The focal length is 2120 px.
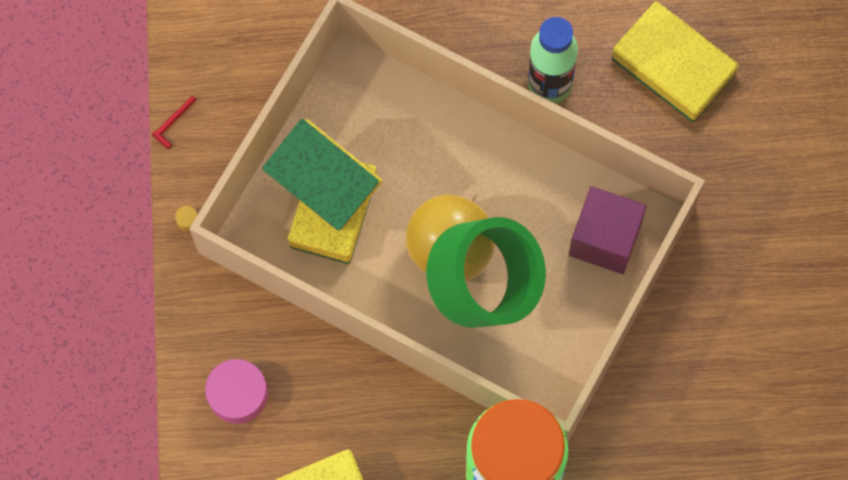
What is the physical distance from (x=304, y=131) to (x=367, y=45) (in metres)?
0.159

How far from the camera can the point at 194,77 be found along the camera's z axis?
2003 millimetres

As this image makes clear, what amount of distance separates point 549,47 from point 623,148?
0.114 m

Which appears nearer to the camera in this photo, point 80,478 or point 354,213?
point 354,213

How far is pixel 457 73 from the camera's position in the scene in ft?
6.398

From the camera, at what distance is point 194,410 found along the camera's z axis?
1.908 metres

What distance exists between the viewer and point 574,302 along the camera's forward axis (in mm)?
1930

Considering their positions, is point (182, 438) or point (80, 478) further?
point (80, 478)

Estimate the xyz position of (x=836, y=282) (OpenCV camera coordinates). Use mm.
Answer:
(377, 39, 1935)

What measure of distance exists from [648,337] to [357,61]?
37.9 cm

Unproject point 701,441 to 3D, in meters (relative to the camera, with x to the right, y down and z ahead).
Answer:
(0.248, 0.180, 1.894)

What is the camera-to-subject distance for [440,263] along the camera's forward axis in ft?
5.983

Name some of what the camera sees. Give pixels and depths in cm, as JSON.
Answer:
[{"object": "bottle", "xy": [553, 60], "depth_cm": 189.8}, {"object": "cap", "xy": [185, 217], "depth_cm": 194.8}]

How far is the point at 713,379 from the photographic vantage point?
1.910 m

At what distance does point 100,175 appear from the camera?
2.936m

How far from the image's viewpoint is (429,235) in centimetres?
187.1

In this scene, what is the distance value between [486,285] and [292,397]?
0.204 meters
